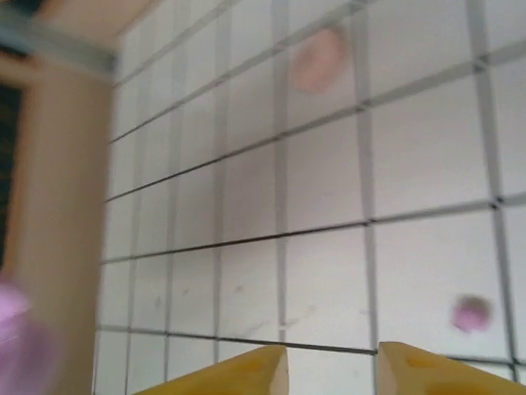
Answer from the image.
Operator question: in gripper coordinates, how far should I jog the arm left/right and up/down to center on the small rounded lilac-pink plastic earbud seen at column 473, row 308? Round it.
Right 10 centimeters, then down 10 centimeters.

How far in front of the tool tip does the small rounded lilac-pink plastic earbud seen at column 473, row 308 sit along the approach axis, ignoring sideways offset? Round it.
14 centimeters.

